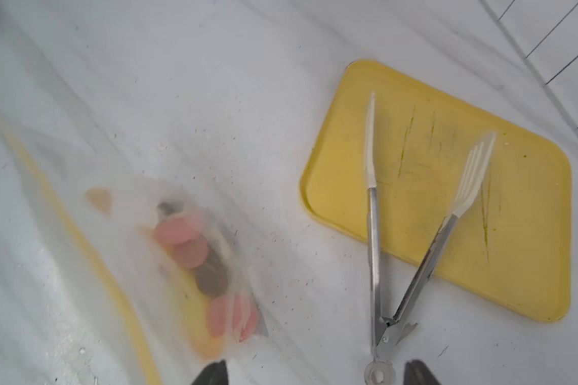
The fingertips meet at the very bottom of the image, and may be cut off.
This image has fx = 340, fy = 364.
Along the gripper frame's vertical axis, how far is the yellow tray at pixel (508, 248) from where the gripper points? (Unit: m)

Down 0.139 meters

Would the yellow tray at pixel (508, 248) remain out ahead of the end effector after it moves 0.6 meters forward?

No

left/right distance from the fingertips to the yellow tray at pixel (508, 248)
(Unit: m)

Right 0.214 meters

